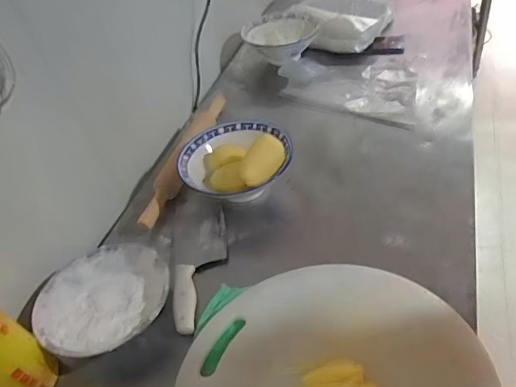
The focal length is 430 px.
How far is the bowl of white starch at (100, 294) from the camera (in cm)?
59.0
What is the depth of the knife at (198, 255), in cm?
66.2
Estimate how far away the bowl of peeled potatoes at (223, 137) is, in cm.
73.3
